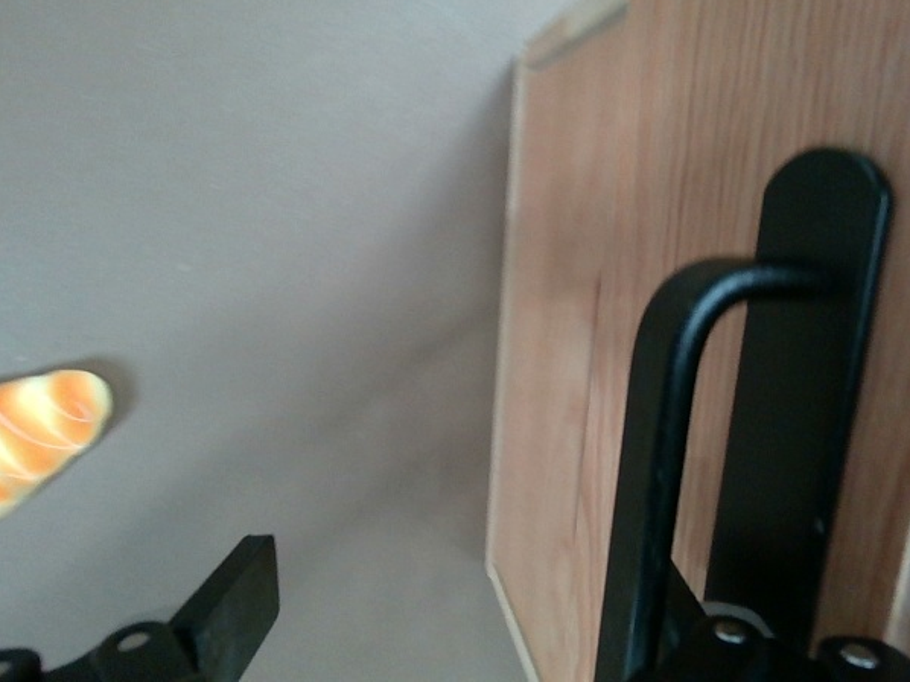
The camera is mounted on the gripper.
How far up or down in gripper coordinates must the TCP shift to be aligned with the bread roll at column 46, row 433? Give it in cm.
2.5 centimetres down
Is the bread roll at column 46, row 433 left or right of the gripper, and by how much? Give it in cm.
21.3 centimetres to the left
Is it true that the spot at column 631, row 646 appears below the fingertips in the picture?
Yes
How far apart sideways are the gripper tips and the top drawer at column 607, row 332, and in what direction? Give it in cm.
5.8 centimetres to the right
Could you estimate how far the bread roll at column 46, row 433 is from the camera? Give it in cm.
29.8 centimetres
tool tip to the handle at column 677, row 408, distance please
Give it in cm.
8.4 centimetres
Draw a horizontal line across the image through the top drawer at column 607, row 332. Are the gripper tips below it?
Yes
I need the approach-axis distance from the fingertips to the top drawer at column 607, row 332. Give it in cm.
7.0 centimetres
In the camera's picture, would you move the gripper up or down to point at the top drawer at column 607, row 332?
Up
